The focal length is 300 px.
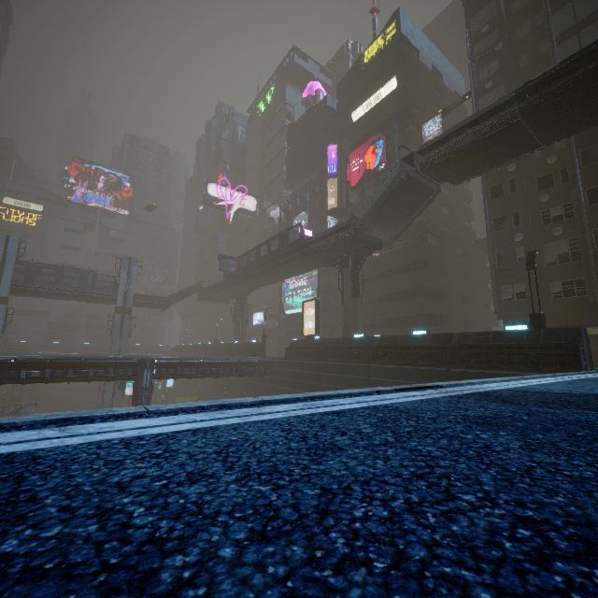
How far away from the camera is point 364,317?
3731 cm

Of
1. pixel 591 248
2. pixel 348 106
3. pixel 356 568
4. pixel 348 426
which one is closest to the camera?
pixel 356 568

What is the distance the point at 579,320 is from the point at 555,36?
22312 millimetres

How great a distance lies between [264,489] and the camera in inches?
50.2

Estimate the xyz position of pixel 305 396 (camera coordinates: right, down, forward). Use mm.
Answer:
(79, 1276, 3906)

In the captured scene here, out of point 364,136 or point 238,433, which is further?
point 364,136

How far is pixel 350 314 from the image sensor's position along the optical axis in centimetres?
2939

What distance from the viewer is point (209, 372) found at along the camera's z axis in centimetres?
2930

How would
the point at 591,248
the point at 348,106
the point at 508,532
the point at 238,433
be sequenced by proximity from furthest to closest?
1. the point at 348,106
2. the point at 591,248
3. the point at 238,433
4. the point at 508,532

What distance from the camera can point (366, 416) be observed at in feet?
9.24

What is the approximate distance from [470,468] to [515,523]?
530 millimetres

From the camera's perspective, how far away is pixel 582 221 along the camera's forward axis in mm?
21000

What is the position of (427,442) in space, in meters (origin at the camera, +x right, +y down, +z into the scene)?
(0.86, 0.96, 2.00)

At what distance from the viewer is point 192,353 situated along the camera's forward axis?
59.3 metres

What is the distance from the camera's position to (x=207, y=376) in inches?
1150

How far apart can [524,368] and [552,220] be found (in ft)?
51.2

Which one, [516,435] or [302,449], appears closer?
[302,449]

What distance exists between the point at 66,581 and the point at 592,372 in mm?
17862

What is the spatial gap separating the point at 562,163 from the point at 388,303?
62.1 feet

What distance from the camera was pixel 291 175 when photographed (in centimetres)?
5622

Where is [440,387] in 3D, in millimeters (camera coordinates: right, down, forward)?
(2713, 1692, 5730)

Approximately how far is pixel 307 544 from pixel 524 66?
1516 inches

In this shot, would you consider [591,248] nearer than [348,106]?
Yes
